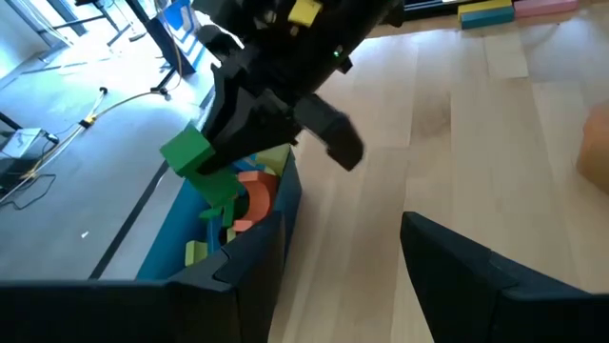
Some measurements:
> Range to the spot at (64, 193)?
7.0 feet
> Range to the spot at (344, 35)?
0.7 feet
> Range to the spot at (74, 172)?
7.4 feet
> Range to the teal bin at (292, 193)?
1.2 feet
> Range to the spot at (185, 48)?
8.8 feet
> Range to the spot at (93, 46)?
11.9 feet
> From where the camera stands, is the spot at (65, 95) or the spot at (25, 227) closer?
The spot at (25, 227)
